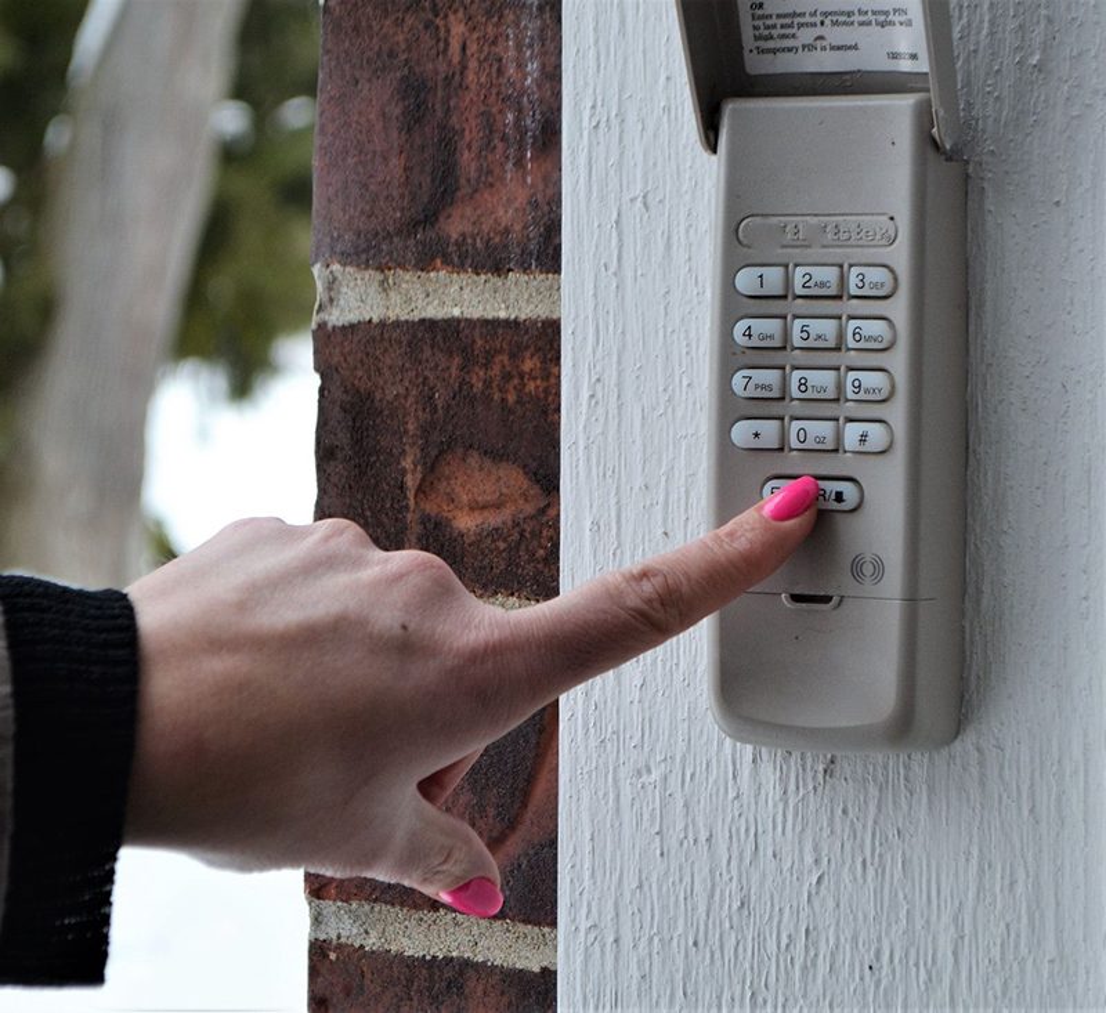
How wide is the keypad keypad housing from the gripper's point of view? Measured across, the keypad keypad housing comes to 4.9 cm.
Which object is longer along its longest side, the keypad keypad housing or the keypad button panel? When the keypad keypad housing is compared to the keypad button panel, the one with the greater longest dimension is the keypad keypad housing.
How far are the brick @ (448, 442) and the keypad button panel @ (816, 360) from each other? Straight-line distance, the brick @ (448, 442) to the keypad button panel @ (816, 360): 9.9 cm.
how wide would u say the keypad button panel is The physical width of the keypad button panel comes out to 3.2 cm.
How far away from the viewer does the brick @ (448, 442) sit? The camera sees the brick @ (448, 442) at a depth of 45.8 cm.
